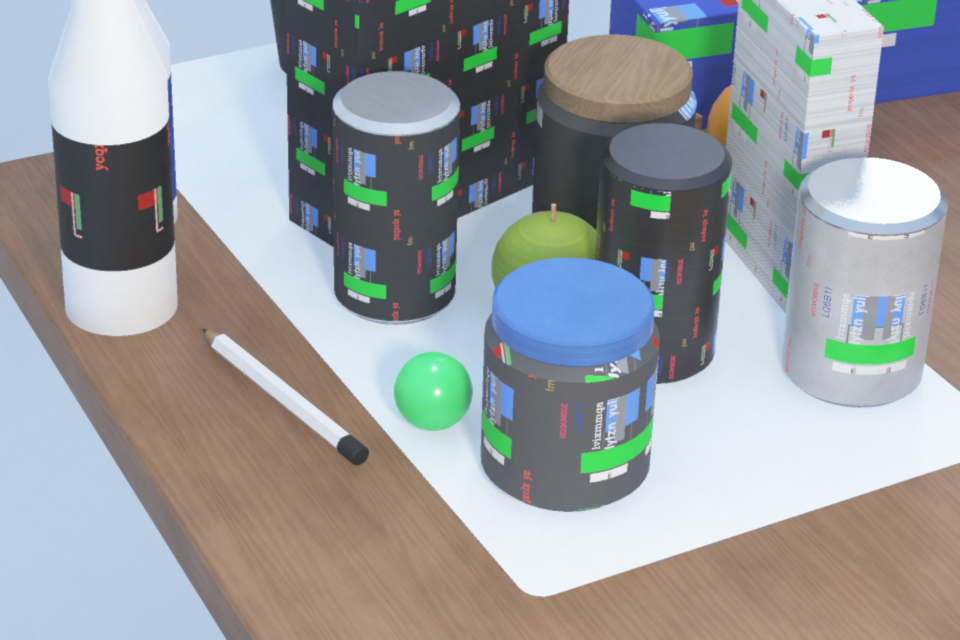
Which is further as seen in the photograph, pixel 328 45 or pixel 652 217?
pixel 328 45

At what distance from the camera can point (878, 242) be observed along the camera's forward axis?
123.8 centimetres

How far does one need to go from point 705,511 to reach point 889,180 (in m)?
0.197

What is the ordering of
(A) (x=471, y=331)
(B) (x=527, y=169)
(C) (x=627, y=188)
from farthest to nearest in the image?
(B) (x=527, y=169), (A) (x=471, y=331), (C) (x=627, y=188)

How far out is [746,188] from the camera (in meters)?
1.392

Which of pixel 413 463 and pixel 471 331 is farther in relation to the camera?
pixel 471 331

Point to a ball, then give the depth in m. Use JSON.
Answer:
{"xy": [433, 391], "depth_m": 1.244}

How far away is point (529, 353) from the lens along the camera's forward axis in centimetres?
117.1

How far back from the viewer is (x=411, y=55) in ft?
4.467

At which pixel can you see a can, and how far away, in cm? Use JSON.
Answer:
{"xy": [395, 196], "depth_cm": 130.4}

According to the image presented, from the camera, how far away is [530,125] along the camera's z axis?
57.32 inches

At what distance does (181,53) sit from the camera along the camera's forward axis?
11.090 feet

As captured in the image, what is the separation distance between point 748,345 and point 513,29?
0.225 metres

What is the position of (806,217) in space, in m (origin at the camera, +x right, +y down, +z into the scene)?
(0.163, -0.051, 1.258)

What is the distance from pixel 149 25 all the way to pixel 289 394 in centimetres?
23.2

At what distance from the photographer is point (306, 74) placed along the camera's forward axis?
1.375 metres

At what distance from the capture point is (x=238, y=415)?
1277mm

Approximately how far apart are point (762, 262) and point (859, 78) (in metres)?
0.132

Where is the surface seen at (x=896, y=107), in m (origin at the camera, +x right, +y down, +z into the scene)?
(0.260, -0.133, 1.576)
